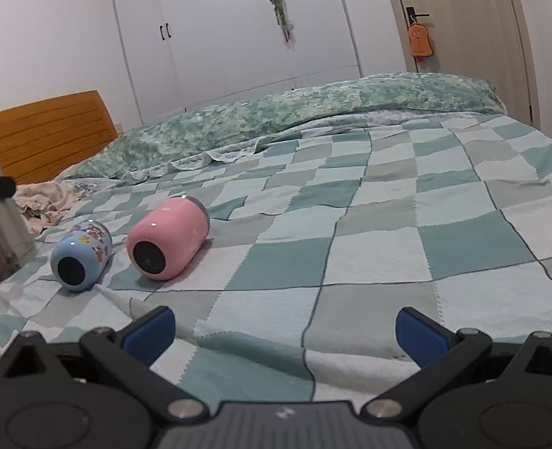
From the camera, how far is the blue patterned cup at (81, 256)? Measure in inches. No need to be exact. 17 inches
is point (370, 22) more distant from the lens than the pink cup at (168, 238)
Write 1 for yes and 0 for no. 1
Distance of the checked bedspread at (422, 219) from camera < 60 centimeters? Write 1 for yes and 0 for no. 1
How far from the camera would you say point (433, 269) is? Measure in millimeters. 282 millimeters
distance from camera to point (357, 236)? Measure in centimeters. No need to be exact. 38 centimeters
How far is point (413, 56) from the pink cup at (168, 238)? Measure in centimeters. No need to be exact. 207 centimeters
